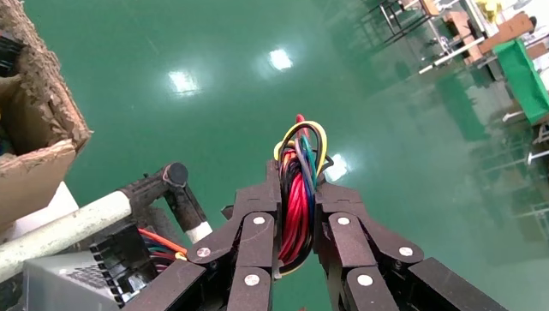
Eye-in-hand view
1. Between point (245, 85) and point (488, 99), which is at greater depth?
Point (488, 99).
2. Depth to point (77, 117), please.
1.1 ft.
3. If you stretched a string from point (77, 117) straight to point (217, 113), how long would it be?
4.9 ft.
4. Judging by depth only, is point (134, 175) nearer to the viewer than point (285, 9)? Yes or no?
Yes.
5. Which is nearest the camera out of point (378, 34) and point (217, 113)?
Point (217, 113).
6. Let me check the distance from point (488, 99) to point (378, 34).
10.0 ft.
